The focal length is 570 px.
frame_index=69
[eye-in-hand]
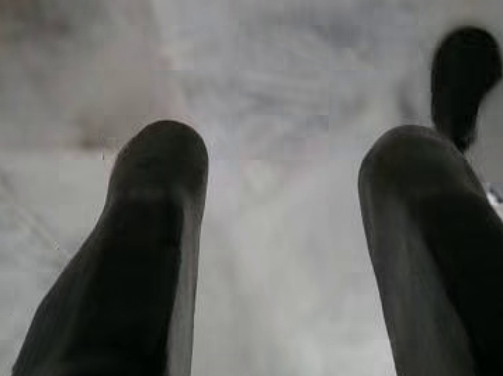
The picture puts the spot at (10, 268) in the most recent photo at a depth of 30 inches.
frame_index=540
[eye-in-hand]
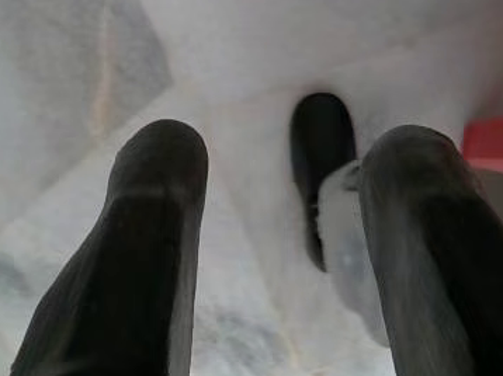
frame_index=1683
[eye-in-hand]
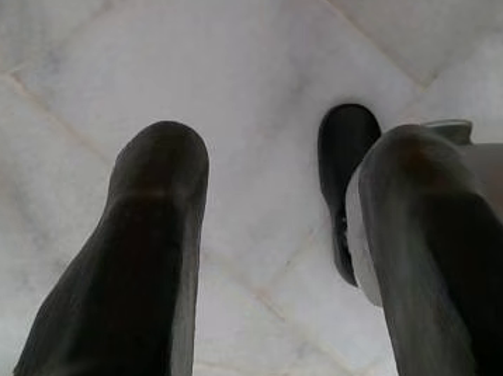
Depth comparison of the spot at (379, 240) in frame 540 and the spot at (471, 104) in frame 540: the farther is the spot at (471, 104) in frame 540.
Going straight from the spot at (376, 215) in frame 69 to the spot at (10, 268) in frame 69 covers 30 inches.
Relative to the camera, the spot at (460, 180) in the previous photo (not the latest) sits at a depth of 3 inches.
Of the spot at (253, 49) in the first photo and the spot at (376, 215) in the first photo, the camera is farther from the spot at (253, 49) in the first photo.
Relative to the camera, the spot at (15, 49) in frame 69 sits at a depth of 26 inches.
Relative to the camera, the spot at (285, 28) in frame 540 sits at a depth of 24 inches.
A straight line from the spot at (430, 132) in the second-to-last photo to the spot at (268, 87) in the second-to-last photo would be 21 inches long.
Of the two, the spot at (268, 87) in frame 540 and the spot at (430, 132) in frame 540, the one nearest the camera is the spot at (430, 132) in frame 540.
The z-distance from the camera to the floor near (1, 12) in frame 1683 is 25 inches.
